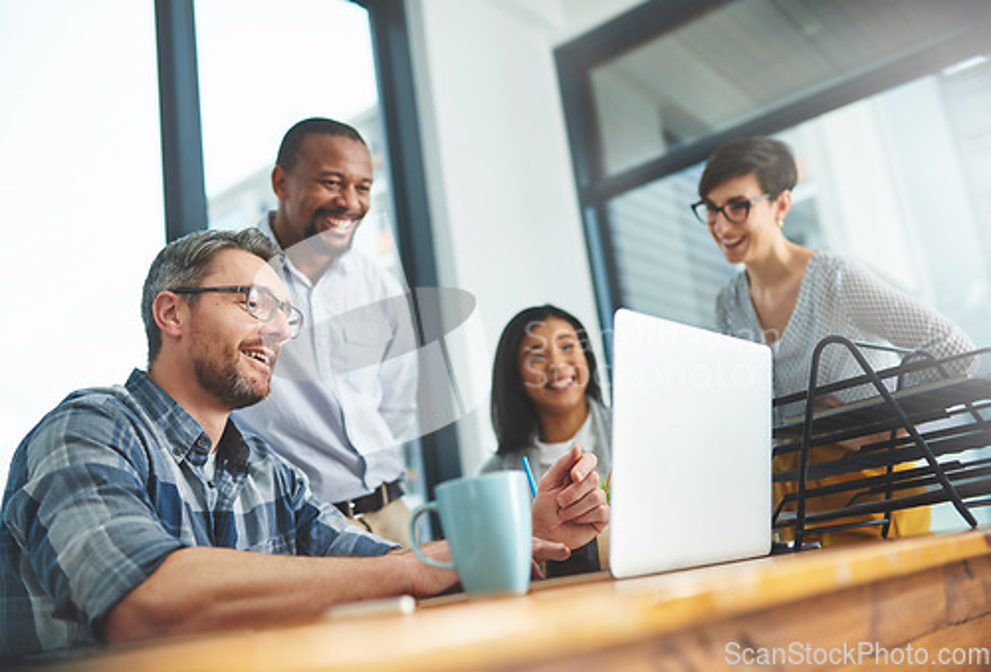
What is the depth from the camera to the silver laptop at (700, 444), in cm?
84.2
